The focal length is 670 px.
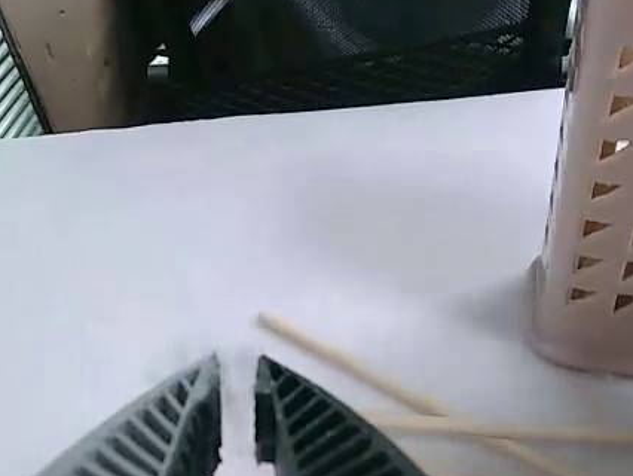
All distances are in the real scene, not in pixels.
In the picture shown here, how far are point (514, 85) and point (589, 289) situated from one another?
54.1 cm

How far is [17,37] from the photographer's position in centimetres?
100.1

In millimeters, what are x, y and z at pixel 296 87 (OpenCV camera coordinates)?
(-23, -174, 776)

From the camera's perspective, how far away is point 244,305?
0.313 meters

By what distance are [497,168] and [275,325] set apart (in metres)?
0.168

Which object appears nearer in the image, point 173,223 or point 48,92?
point 173,223

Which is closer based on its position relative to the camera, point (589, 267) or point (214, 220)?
point (589, 267)

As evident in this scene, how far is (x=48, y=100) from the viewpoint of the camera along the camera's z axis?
1075 mm

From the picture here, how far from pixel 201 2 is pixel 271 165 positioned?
43.2 centimetres

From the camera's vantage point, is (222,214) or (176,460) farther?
(222,214)

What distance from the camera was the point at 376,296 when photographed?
1.027 feet

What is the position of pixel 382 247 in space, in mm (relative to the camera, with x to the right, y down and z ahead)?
(33, 5, 341)

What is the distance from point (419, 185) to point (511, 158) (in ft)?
0.187

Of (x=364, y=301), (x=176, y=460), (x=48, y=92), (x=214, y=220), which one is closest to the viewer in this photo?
(x=176, y=460)

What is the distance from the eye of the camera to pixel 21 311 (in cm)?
32.1

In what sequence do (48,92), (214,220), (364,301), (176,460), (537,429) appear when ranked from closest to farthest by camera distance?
1. (176,460)
2. (537,429)
3. (364,301)
4. (214,220)
5. (48,92)

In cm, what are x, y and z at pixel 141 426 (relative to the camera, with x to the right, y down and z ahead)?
(-2.8, 3.1, 10.7)

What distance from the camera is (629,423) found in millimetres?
256

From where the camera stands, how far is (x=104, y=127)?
1236 mm

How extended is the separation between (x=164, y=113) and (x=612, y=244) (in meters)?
0.696

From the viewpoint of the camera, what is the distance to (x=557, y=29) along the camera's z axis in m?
0.708

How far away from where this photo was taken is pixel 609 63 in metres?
0.203

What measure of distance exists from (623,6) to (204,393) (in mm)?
156
